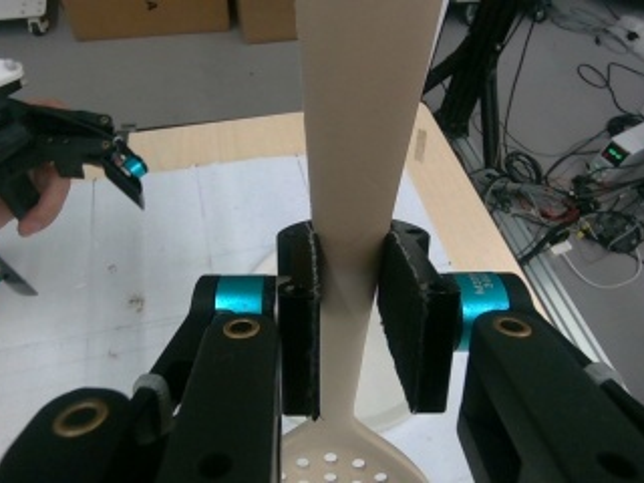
**Question:** In terms of distance from the camera, does the point at 389,137 exceed the point at 500,176?
**Answer:** No.

**Question:** Tell me how far it is between the point at 498,335 and the point at 411,242. Answer in centimetres.
**Answer:** 3.0 centimeters.

**Question:** Please tell me the depth of the point at 411,242 as seen from the camera. Answer in centimetres.
**Answer:** 9.2 centimeters.

**Question:** What's the additional depth of the point at 41,87 compared with the point at 290,208 in centimetres?
**Answer:** 100.0 centimeters.

**Question:** does the point at 498,335 sit closer to the lens than the point at 488,35 does
**Answer:** Yes.

**Question:** Can you measure the point at 488,35 to the point at 290,208 in centimetres?
**Answer:** 98.4 centimeters.

